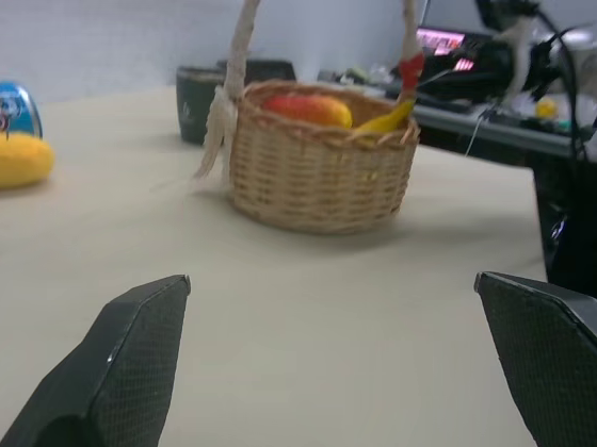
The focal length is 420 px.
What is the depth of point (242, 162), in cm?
39.2
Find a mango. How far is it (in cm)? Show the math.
Pixel: (324, 111)
Edges: (269, 100), (350, 115)
Apparent span = √((350 − 269)² + (115 − 100)²) = 82 px
Real span ≈ 8.9 cm
Distance from the camera = focal length × real span / apparent span = 420 × 8.9 / 82 = 45.6 cm
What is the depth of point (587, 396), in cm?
6.4
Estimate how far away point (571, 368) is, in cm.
6.7
